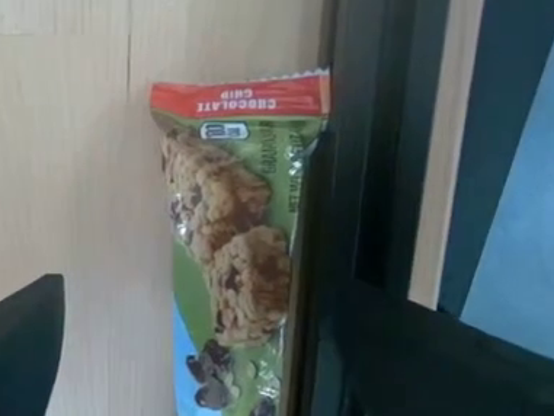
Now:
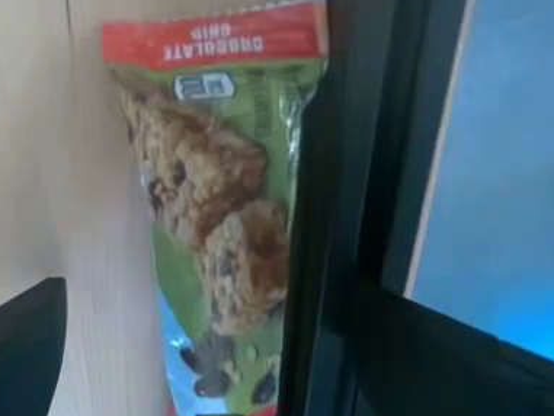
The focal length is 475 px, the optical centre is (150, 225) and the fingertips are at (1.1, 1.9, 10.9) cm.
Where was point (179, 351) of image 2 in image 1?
[185, 359]
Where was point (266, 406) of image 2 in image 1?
out of view
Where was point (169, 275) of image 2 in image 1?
[182, 286]
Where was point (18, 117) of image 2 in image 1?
[77, 148]
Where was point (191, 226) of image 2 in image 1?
[203, 241]
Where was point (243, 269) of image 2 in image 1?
[246, 286]
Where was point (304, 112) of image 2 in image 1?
[308, 158]
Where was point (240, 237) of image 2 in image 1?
[245, 256]
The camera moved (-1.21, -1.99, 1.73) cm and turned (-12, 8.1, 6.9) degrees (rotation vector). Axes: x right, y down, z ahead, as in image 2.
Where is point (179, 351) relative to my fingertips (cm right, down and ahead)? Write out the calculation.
Match in image 1: (185, 359)
Lens distortion: small
Without the rotation = (185, 359) rotated by (12, -8.1, -6.9) degrees = (127, 255)
Parallax in y = 255 - 351 = -96 px
Pixels from centre = 255 - 225 = 30 px
Depth = (focal length × move down - pixels from centre × move ahead) / parallax = (475 × (-1.99) - 30 × 1.73) / (-96) = (-945.25 - 51.9) / (-96) = -997.15 / (-96) = 10.4 cm
Right of the camera = (x - centre x) × depth / focal length = (179 - 150) × 10.4 / 475 = 0.6 cm
Down from the camera = (y - centre y) × depth / focal length = (351 - 225) × 10.4 / 475 = 2.8 cm
From the fingertips = (right, down, depth) - fingertips = (0.6, 2.8, 10.4) - (1.1, 1.9, 10.9) = (-0.5, 0.9, -0.5) cm
Between the fingers? yes
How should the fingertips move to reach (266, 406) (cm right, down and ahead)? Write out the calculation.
Match in image 1: out of view, so can't triangulate
Estimated depth ≈ 10.8 cm
Right of the camera = (x - centre x) × depth / focal length = (266 - 150) × 10.8 / 475 = 2.6 cm
Down from the camera = (y - centre y) × depth / focal length = (406 - 225) × 10.8 / 475 = 4.1 cm
From the fingertips = (right, down, depth) - fingertips = (2.6, 4.1, 10.8) - (1.1, 1.9, 10.9) = (1.5, 2.2, -0.1) cm
Between the fingers? no
